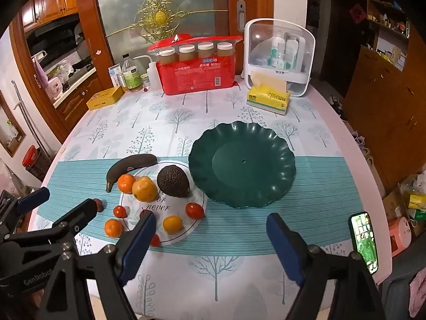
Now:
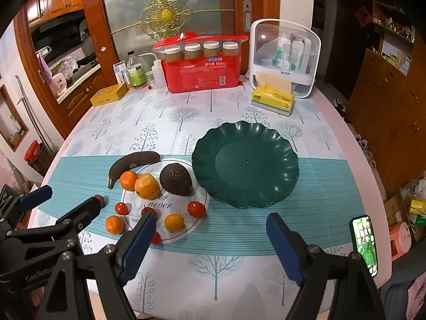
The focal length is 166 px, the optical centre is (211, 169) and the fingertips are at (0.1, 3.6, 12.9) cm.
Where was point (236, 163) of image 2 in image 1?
[233, 163]
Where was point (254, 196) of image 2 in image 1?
[252, 196]
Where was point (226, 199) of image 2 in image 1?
[224, 200]
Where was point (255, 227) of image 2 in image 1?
[254, 226]
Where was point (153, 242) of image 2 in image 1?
[152, 244]
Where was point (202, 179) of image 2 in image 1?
[199, 180]
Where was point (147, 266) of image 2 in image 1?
[147, 268]
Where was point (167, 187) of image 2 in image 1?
[164, 189]
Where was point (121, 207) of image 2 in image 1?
[119, 210]
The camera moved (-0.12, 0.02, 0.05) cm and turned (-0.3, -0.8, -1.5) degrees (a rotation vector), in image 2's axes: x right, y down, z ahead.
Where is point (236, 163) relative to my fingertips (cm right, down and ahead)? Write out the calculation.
Same point in image 1: (233, 163)
Lens distortion: small
Without the rotation = (233, 163) rotated by (0.3, 0.8, 1.5) degrees = (236, 163)
Shift in x = 236 - 236 = 0 px, too small to triangulate
Estimated depth ≈ 37.1 cm
Right of the camera = (x - centre x) × depth / focal length = (236 - 211) × 37.1 / 166 = 5.6 cm
Down from the camera = (y - centre y) × depth / focal length = (163 - 169) × 37.1 / 166 = -1.3 cm
From the fingertips = (right, down, depth) - fingertips = (5.6, -1.3, 37.1) - (0.1, 3.6, 12.9) = (5.5, -4.9, 24.2) cm
Between the fingers? no
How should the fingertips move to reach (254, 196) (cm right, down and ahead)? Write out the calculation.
Same point in image 1: (252, 196)
Lens distortion: small
Without the rotation = (252, 196) rotated by (0.3, 0.8, 1.5) degrees = (254, 196)
Shift in x = 254 - 254 = 0 px, too small to triangulate
Estimated depth ≈ 31.4 cm
Right of the camera ≈ 8.6 cm
Down from the camera ≈ 5.3 cm
From the fingertips = (right, down, depth) - fingertips = (8.6, 5.3, 31.4) - (0.1, 3.6, 12.9) = (8.5, 1.7, 18.5) cm
Between the fingers? no
